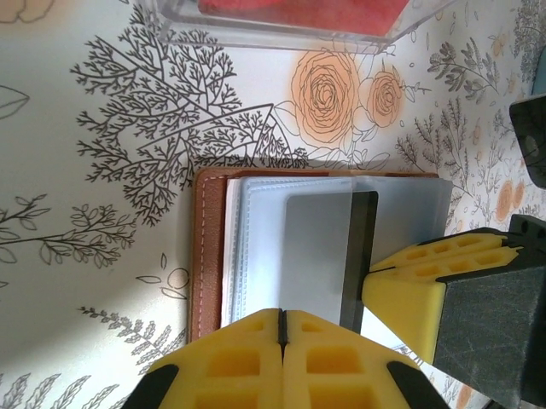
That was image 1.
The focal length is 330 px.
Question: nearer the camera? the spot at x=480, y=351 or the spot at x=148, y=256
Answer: Looks like the spot at x=148, y=256.

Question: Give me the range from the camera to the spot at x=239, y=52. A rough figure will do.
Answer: Roughly 107 millimeters from the viewpoint.

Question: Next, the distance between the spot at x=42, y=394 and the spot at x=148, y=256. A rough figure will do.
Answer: Best guess: 44 millimeters.

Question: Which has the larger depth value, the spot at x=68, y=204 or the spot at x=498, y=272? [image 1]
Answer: The spot at x=498, y=272 lies farther out.

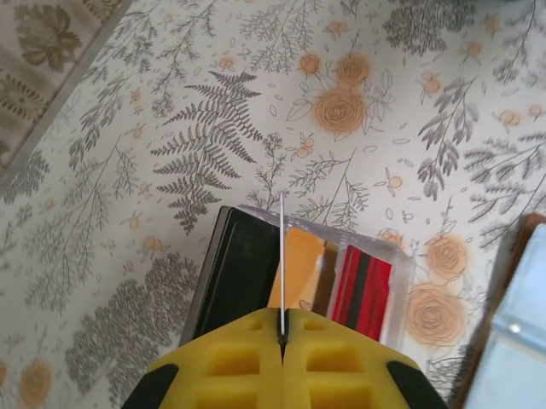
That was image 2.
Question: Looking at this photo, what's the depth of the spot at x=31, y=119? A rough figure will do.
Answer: Roughly 355 millimeters.

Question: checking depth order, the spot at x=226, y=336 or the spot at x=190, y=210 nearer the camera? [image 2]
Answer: The closer one is the spot at x=226, y=336.

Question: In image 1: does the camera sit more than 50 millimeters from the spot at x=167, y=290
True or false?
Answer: True.

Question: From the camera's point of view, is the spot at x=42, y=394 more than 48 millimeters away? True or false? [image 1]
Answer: True.

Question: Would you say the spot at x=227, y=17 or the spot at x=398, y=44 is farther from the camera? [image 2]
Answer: The spot at x=227, y=17 is further away.

